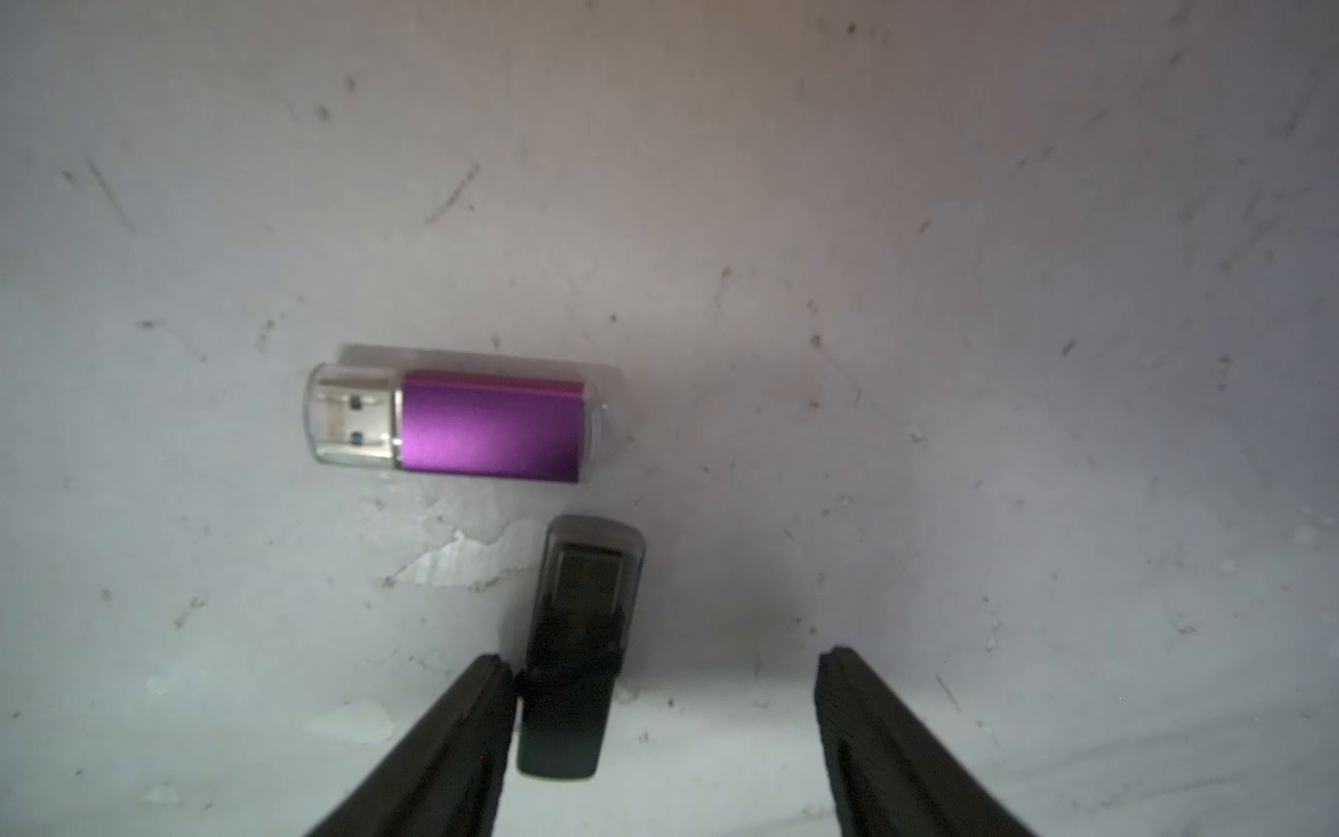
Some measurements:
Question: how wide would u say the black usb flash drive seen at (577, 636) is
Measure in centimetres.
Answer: 1.9 centimetres

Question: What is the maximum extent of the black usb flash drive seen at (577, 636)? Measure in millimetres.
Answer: 52 millimetres

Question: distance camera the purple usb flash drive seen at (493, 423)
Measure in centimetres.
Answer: 8.1 centimetres

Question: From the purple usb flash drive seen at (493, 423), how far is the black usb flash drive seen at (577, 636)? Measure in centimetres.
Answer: 4.1 centimetres

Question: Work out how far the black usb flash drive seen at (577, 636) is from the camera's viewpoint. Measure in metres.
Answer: 0.089 metres

